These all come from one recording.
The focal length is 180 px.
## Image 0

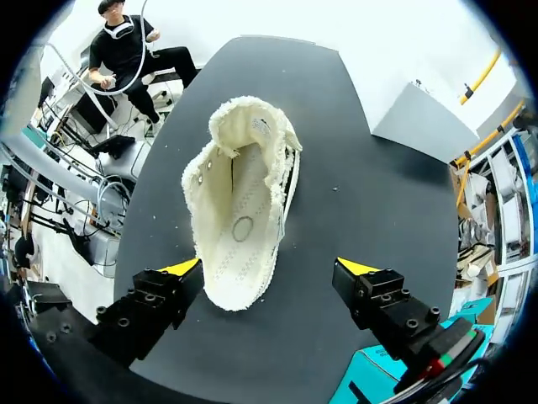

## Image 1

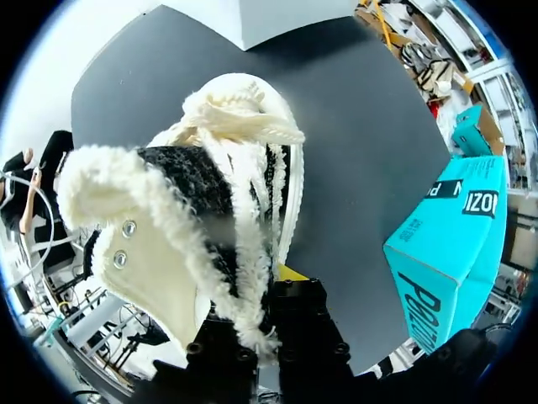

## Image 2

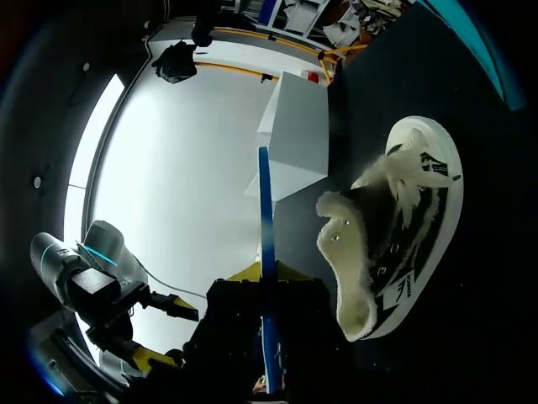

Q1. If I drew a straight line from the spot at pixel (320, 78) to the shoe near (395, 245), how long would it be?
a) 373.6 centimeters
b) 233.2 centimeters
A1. b

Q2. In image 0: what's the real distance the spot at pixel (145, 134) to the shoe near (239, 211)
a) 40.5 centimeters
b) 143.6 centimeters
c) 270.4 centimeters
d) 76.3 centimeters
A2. b

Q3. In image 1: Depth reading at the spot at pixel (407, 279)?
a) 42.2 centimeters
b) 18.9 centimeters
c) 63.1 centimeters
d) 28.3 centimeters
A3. b

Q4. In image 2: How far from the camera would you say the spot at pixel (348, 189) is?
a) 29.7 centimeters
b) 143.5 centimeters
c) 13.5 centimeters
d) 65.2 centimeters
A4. a

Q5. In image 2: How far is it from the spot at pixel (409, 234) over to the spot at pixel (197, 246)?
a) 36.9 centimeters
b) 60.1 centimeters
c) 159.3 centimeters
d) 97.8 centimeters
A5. c

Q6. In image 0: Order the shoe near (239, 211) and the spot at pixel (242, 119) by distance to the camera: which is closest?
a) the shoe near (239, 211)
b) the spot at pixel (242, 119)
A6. b

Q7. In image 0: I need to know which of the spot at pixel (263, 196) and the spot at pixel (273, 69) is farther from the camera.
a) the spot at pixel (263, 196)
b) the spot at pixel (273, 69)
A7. b

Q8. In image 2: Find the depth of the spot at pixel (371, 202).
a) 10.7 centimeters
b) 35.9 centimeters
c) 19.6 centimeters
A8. a

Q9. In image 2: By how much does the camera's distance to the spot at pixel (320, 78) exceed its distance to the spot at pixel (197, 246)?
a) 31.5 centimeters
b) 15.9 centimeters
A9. a

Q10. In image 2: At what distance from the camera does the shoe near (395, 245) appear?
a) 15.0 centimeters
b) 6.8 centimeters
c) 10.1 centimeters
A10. c

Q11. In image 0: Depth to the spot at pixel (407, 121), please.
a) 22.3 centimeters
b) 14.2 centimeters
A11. a

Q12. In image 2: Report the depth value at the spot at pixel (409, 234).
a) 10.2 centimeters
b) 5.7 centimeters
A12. a

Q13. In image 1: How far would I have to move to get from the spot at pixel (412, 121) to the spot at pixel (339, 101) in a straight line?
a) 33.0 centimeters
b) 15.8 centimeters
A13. b

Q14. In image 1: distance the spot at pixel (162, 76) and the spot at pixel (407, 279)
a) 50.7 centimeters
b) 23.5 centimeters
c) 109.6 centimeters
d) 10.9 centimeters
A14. a

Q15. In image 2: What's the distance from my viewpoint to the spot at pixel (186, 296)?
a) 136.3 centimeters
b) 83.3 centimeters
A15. a

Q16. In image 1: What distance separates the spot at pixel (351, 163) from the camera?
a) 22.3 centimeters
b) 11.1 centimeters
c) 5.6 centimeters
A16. a

